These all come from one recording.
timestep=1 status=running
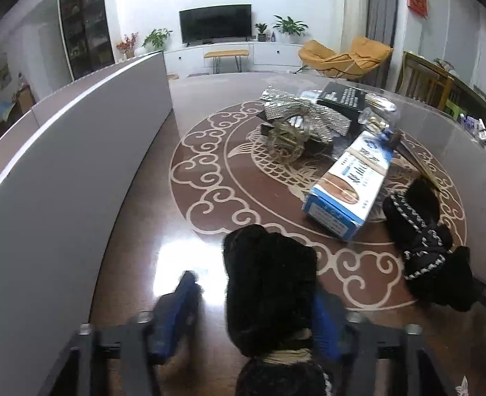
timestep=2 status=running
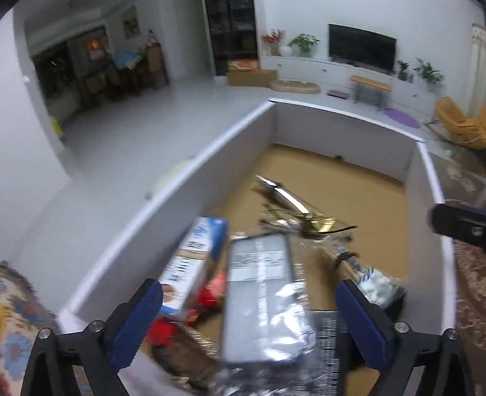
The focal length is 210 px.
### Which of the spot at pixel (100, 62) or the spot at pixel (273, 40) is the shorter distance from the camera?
The spot at pixel (273, 40).

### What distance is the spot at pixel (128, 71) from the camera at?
About 2.872 metres.

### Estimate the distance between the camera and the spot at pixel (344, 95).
About 2.184 metres.

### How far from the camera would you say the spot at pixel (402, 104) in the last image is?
About 1.873 metres.

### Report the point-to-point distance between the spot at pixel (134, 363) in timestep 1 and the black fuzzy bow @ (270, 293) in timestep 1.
About 0.063 metres.

